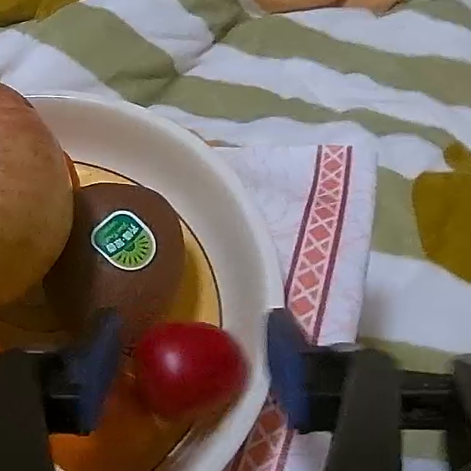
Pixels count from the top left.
Operator: If you had to point to where the kiwi is, would you point right or left of centre?
1: right
2: left
Robot: 2: left
Operator: Sweeping a ruler's edge top-to-bottom across the picture, which object does it meet first, the small red fruit located at [192, 368] or the kiwi?
1: the kiwi
2: the small red fruit
Robot: 1: the kiwi
